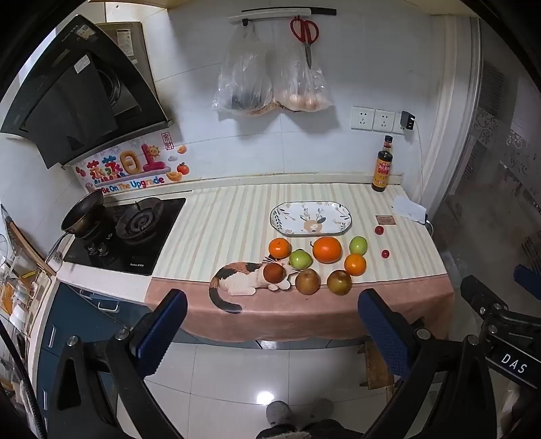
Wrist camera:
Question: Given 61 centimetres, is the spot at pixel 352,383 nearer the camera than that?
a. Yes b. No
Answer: b.

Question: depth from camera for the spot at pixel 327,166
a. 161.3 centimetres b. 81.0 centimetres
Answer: b.

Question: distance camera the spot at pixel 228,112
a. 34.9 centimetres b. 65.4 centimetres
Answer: b.

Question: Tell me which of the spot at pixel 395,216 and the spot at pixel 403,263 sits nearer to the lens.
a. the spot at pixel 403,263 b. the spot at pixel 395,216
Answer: a.

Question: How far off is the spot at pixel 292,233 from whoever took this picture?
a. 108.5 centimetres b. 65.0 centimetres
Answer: b.

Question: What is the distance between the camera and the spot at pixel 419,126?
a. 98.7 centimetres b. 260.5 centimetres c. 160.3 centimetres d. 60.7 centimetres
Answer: d.

